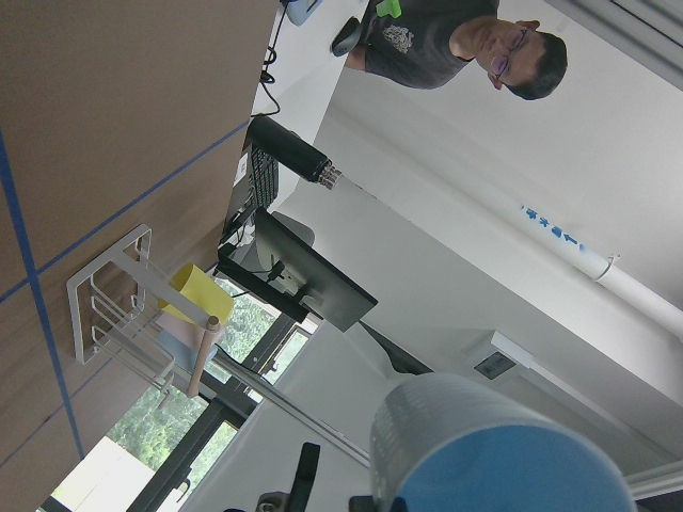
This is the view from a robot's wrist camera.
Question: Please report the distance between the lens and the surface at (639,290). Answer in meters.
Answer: about 2.458 meters

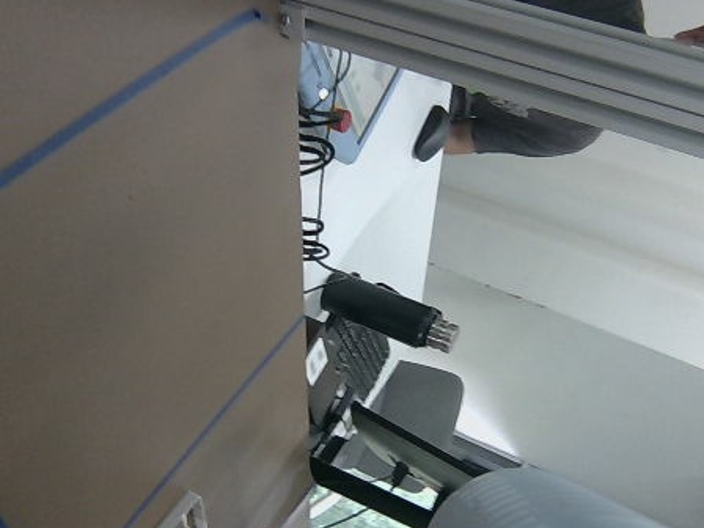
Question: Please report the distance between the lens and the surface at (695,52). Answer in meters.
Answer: about 0.466 meters

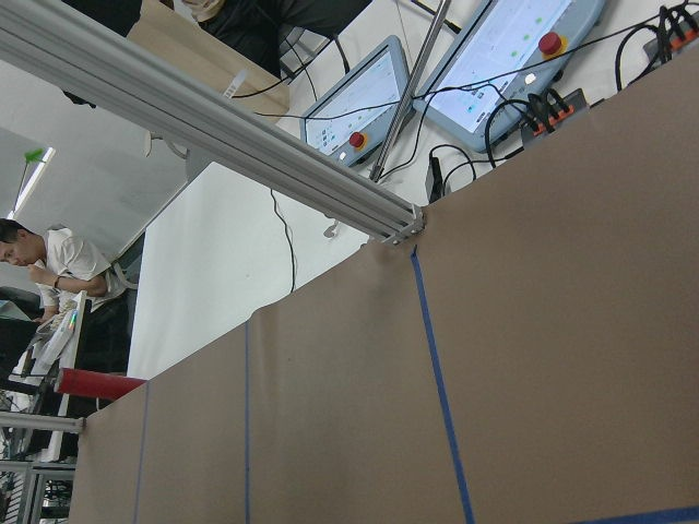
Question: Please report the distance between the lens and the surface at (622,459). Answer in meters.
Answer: about 0.433 meters

